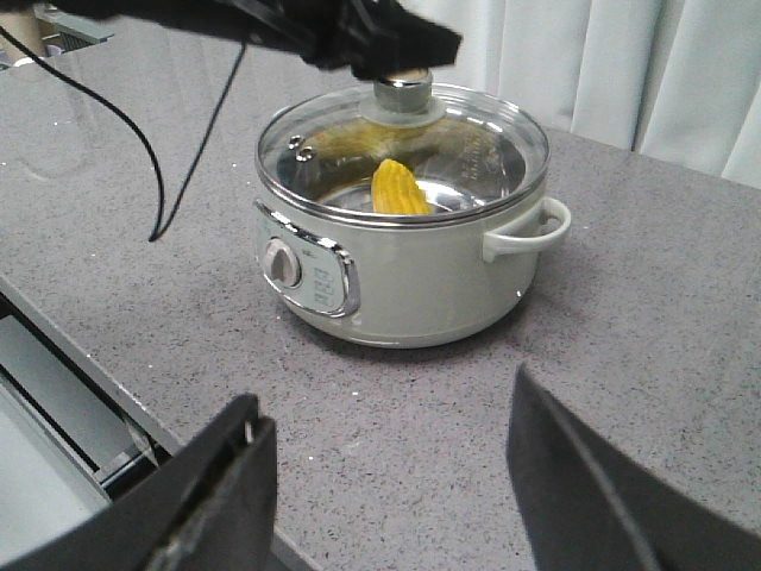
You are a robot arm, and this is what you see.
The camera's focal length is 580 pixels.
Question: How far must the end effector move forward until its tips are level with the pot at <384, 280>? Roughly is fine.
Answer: 11 inches along the approach axis.

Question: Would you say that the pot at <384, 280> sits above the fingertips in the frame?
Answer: Yes.

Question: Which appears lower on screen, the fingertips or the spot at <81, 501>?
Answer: In the image, the spot at <81, 501> appears lower than the fingertips.

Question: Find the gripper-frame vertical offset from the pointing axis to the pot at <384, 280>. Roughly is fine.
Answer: It's 3 inches down in the gripper's frame.

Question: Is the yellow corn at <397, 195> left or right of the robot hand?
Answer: Going by the photo, right.

